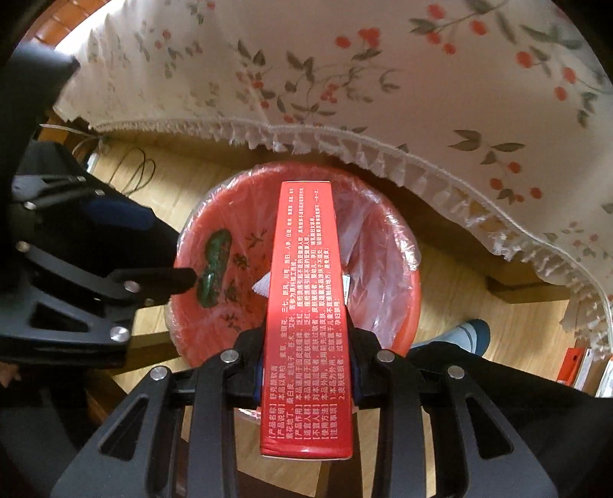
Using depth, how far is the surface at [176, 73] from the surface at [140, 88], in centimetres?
12.2cm
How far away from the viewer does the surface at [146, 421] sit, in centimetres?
4.1cm
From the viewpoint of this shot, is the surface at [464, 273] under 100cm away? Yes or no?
Yes
